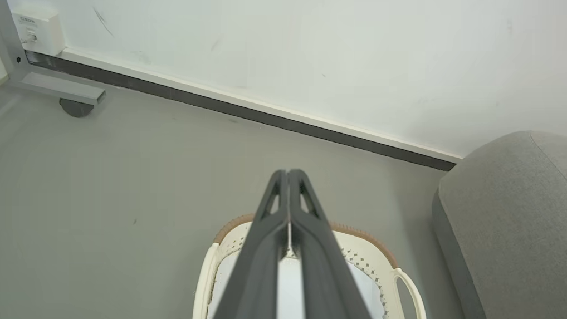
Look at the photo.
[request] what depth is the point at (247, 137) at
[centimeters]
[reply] Its depth is about 75.1 cm.
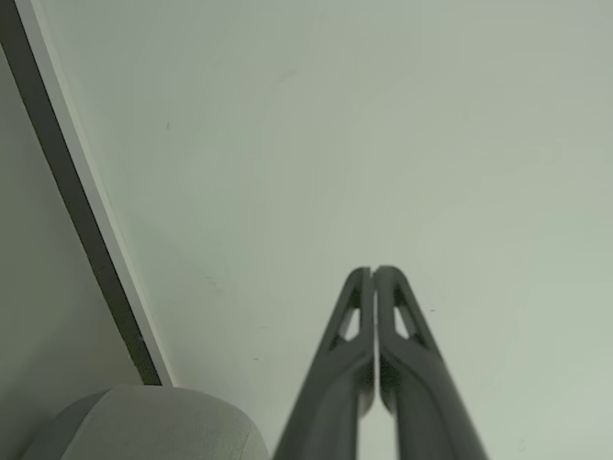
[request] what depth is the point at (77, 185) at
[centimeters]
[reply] Its depth is about 73.6 cm.
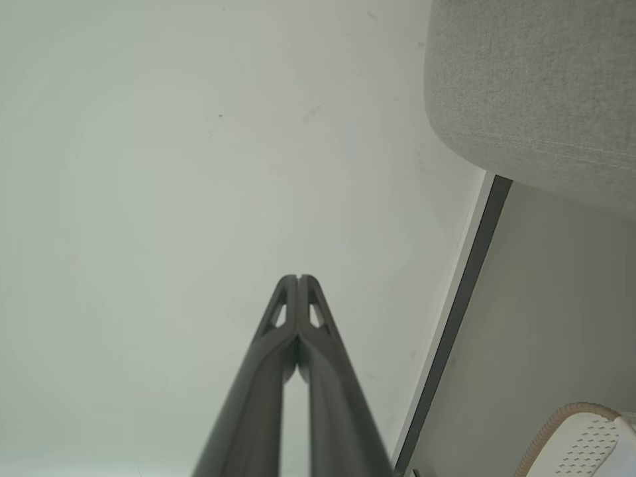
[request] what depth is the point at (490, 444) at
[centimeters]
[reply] Its depth is about 67.1 cm.
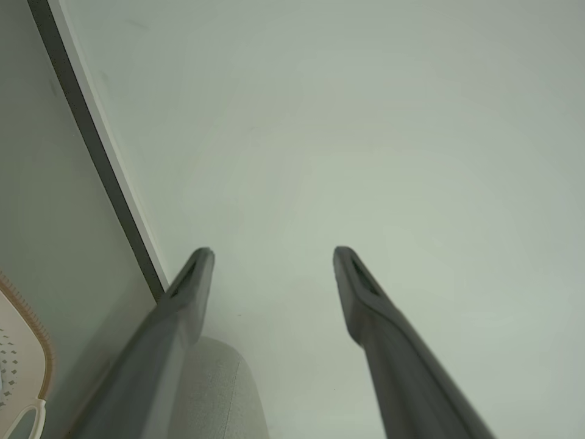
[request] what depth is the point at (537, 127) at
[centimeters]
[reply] Its depth is about 60.0 cm.
